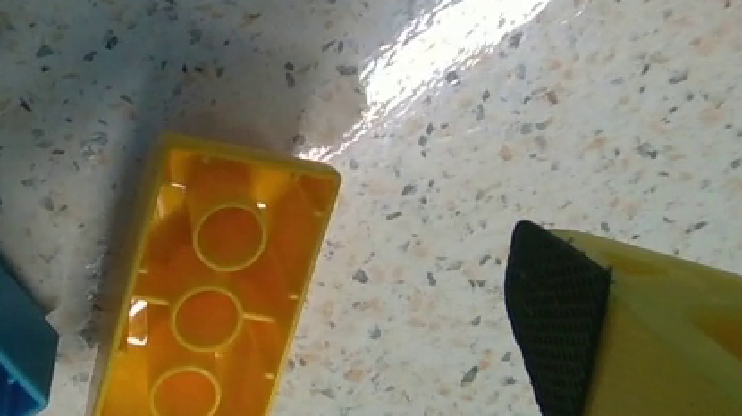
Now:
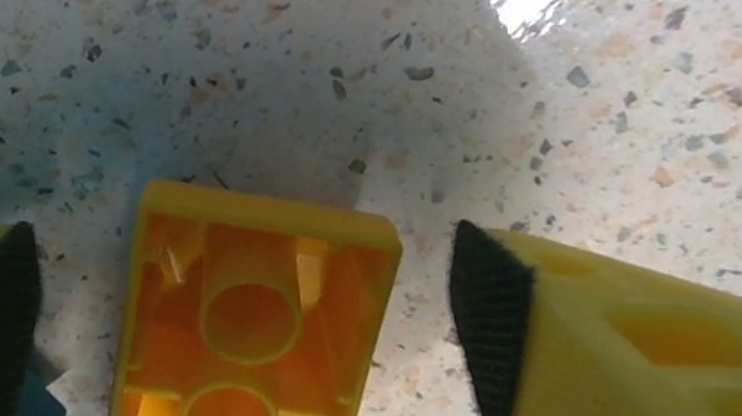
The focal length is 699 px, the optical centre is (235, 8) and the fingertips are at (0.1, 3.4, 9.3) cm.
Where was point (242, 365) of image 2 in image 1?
[221, 271]
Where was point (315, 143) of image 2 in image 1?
[270, 120]
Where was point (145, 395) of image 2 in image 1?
[145, 301]
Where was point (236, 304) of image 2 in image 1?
[218, 226]
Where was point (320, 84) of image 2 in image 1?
[277, 75]
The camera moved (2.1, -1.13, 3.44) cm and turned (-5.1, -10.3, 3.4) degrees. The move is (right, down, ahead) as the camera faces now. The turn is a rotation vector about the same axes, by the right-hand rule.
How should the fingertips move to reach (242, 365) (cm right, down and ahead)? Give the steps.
Same point in image 1: (221, 271)
Lens distortion: small
Without the rotation = (221, 271) rotated by (5.1, 10.3, -3.4) degrees = (360, 202)
Parallax in y = 202 - 365 = -163 px
Pixels from centre = 202 - 8 = 194 px
Depth = (focal length × move down - pixels from centre × move ahead) / parallax = (699 × (-1.13) - 194 × 3.44) / (-163) = (-789.87 - 667.36) / (-163) = -1457.23 / (-163) = 8.9 cm
Right of the camera = (x - centre x) × depth / focal length = (242 - 235) × 8.9 / 699 = 0.1 cm
Down from the camera = (y - centre y) × depth / focal length = (365 - 8) × 8.9 / 699 = 4.5 cm
From the fingertips = (right, down, depth) - fingertips = (0.1, 4.5, 8.9) - (0.1, 3.4, 9.3) = (0.0, 1.1, -0.4) cm
Between the fingers? yes
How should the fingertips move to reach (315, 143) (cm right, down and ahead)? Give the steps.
Same point in image 1: (270, 120)
Lens distortion: small
Without the rotation = (270, 120) rotated by (5.1, 10.3, -3.4) degrees = (402, 53)
Parallax in y = 53 - 143 = -90 px
Pixels from centre = 53 - 8 = 45 px
Depth = (focal length × move down - pixels from centre × move ahead) / parallax = (699 × (-1.13) - 45 × 3.44) / (-90) = (-789.87 - 154.8) / (-90) = -944.67 / (-90) = 10.5 cm
Right of the camera = (x - centre x) × depth / focal length = (315 - 235) × 10.5 / 699 = 1.2 cm
Down from the camera = (y - centre y) × depth / focal length = (143 - 8) × 10.5 / 699 = 2.0 cm
From the fingertips = (right, down, depth) - fingertips = (1.2, 2.0, 10.5) - (0.1, 3.4, 9.3) = (1.1, -1.4, 1.2) cm
Between the fingers? no
